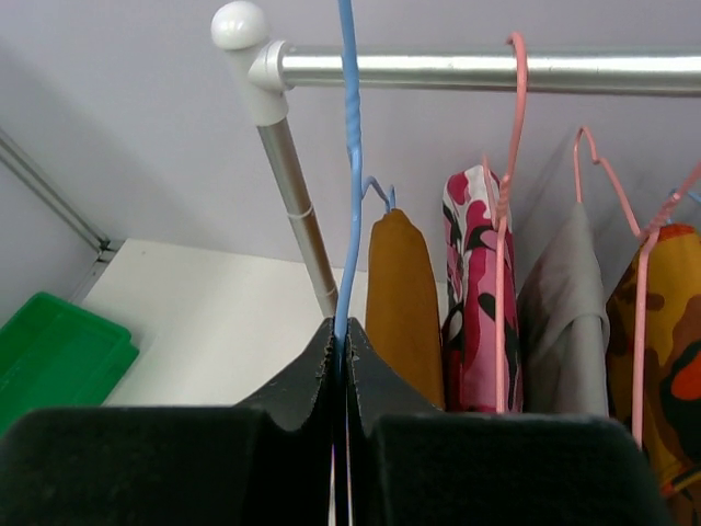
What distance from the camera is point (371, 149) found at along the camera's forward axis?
516 mm

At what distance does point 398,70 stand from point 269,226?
1.750 ft

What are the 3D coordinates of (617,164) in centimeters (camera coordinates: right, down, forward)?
(27.0, -10.3, 42.9)

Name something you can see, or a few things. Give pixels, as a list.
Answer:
- blue hanger (356, 181)

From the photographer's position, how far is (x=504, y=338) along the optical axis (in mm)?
331

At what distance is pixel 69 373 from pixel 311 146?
0.58 m

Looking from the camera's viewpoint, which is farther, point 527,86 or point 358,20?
point 358,20

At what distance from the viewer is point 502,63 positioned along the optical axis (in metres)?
0.18

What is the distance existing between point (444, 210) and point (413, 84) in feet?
1.05

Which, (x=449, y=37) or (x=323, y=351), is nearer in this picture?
(x=323, y=351)

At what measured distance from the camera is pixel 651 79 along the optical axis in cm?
17.0

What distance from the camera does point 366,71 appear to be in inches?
8.22

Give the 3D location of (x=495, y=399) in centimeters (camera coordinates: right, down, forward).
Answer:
(10.3, 9.4, 30.2)

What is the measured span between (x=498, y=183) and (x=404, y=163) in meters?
0.12

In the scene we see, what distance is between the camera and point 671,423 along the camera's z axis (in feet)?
1.04

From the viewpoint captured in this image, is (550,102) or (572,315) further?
(550,102)

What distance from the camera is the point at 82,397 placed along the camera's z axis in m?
0.64

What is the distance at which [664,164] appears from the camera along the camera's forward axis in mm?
415
